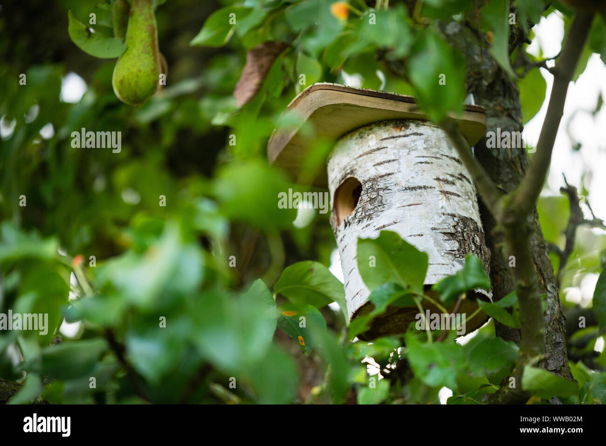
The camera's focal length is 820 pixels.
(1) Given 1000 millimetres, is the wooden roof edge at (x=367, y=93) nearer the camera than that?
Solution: yes
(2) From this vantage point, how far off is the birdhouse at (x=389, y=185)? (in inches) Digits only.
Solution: 29.3
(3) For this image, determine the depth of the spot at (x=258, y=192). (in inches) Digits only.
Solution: 18.5
